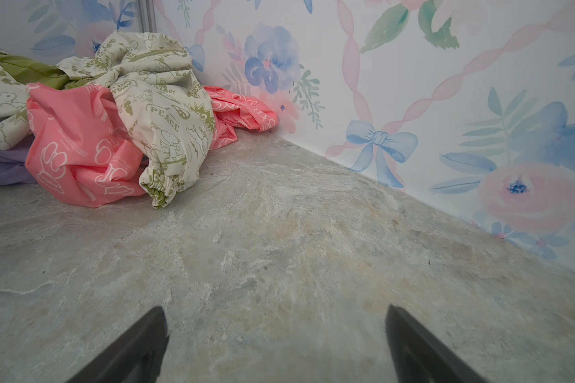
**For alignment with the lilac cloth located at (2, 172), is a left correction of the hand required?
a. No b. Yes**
b. Yes

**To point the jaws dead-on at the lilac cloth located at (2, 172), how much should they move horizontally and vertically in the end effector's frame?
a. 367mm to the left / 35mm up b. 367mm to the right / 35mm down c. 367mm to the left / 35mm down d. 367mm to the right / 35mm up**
c. 367mm to the left / 35mm down

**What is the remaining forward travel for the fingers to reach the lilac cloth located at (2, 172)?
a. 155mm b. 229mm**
b. 229mm

